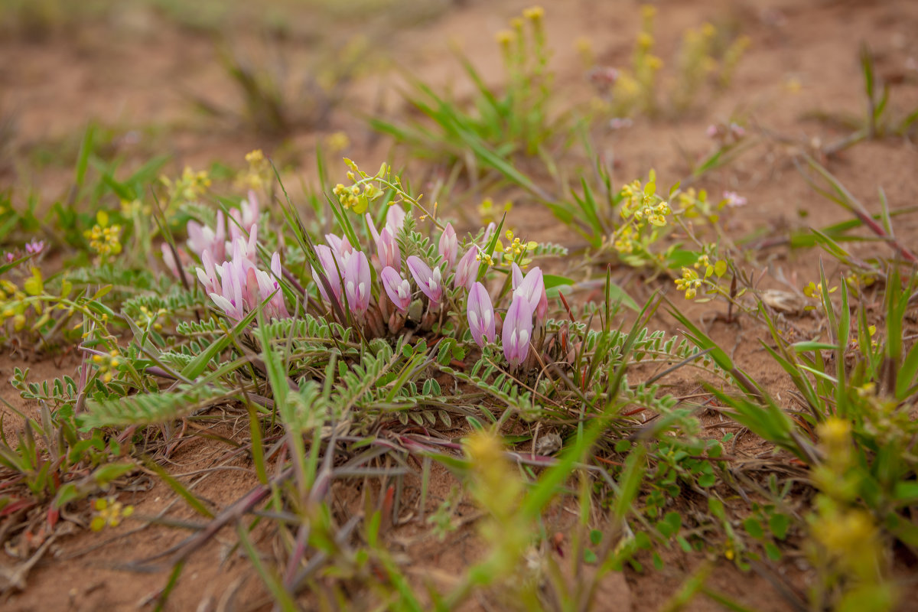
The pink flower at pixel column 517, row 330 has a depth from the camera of 0.205 meters.
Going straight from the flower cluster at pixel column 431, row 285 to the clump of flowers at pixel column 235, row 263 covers 0.065 meters.
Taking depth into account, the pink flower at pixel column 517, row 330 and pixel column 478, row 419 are 0.033 meters apart.
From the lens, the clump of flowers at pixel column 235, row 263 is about 0.211 meters away.
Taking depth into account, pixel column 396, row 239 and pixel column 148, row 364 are 0.093 meters apart.
